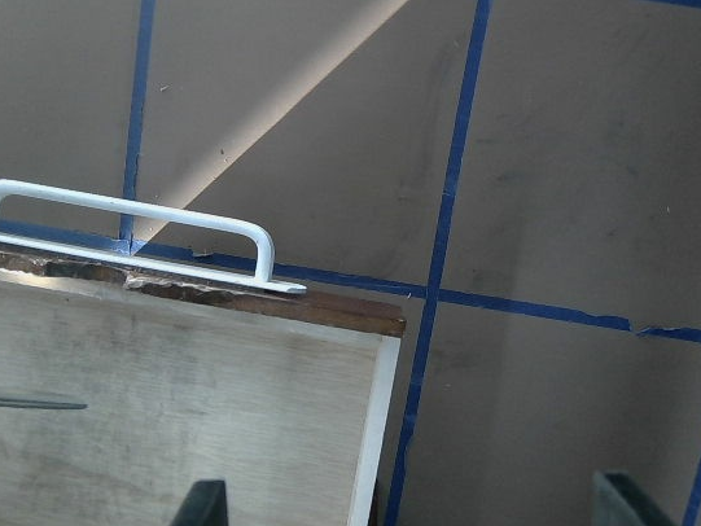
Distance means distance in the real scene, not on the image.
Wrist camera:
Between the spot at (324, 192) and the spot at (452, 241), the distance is 0.10m.
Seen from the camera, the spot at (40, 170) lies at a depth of 0.47m.
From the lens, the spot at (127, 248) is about 0.47m away.
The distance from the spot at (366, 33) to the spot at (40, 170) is 0.27m.
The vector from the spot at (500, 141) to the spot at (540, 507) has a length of 0.29m.
